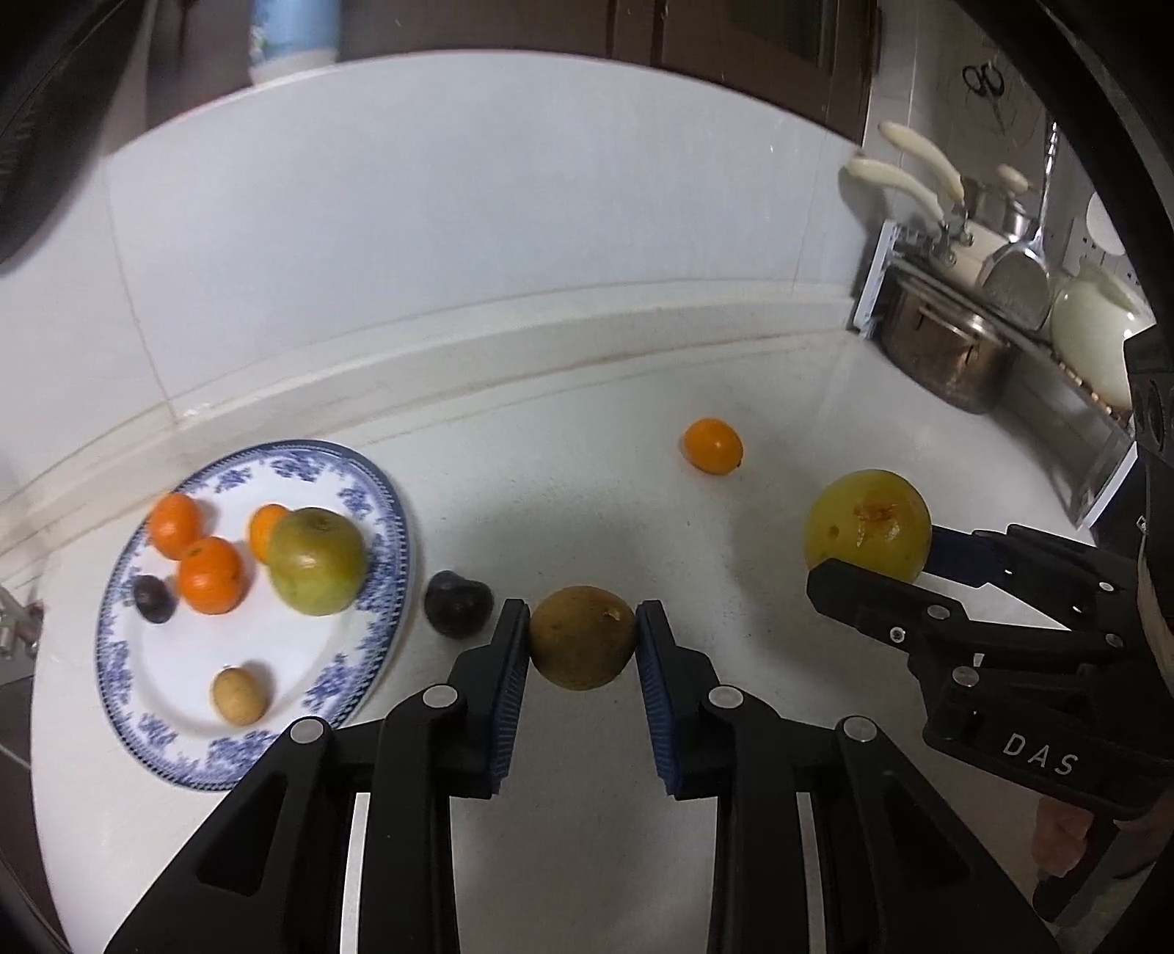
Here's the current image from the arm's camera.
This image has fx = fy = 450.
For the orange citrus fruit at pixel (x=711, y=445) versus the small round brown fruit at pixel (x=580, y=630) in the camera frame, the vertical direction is up.
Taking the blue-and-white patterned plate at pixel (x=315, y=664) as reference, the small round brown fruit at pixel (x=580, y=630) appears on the right side in the photo.
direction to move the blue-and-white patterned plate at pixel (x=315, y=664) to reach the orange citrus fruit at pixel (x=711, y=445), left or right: right
